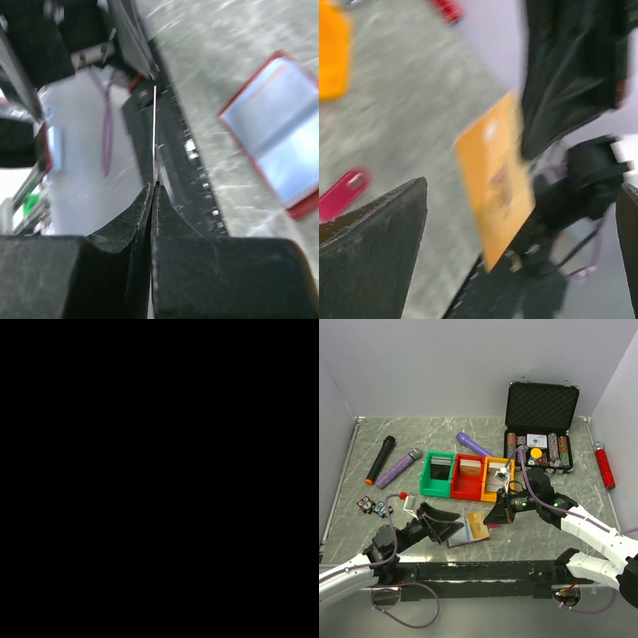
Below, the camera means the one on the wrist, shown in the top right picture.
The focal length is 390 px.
If the gripper were to line up with the orange card at (497, 176), would it shift left or right?
left
How much reach is still needed along the approach axis to get level with the orange card at (497, 176) (centimeters)?
3.3
